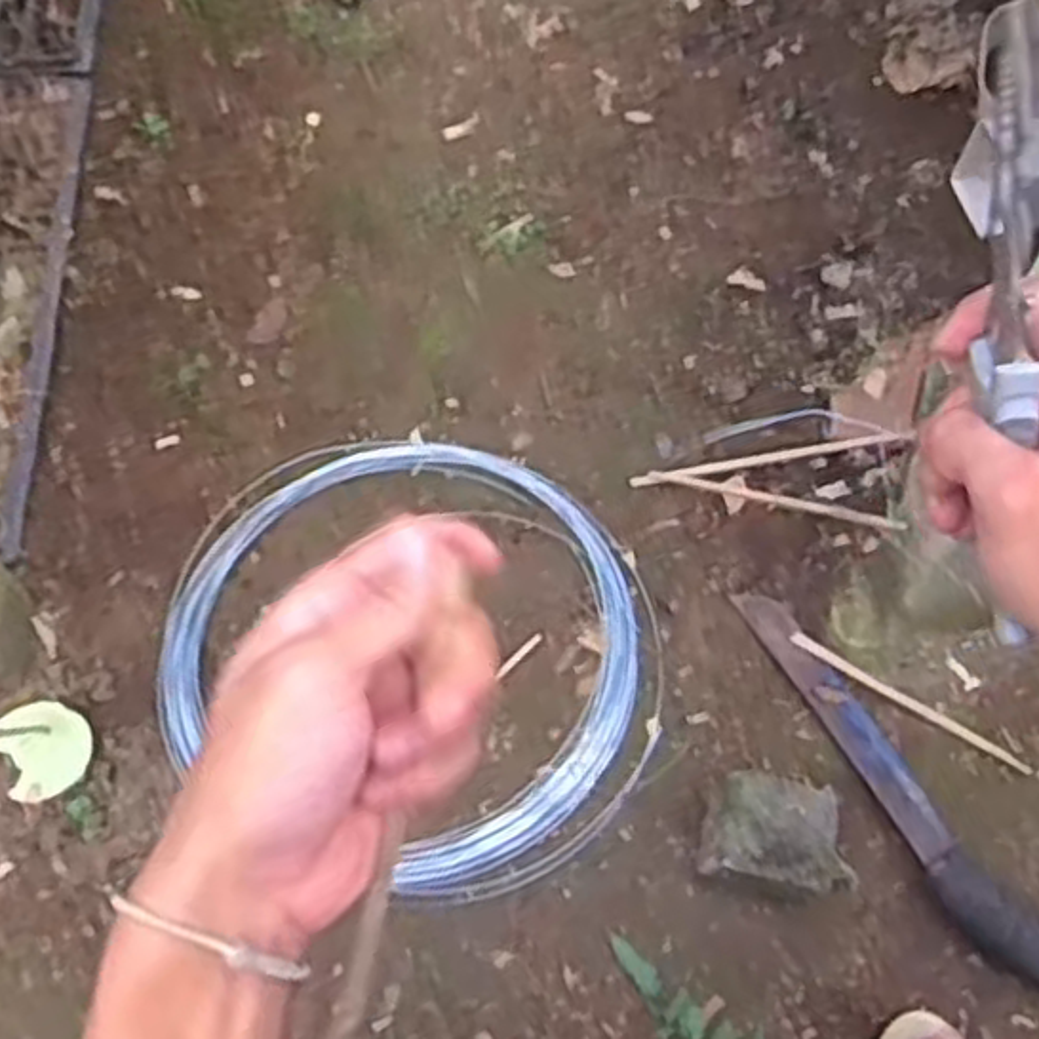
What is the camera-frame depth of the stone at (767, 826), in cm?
84.4
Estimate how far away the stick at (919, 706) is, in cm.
92.4
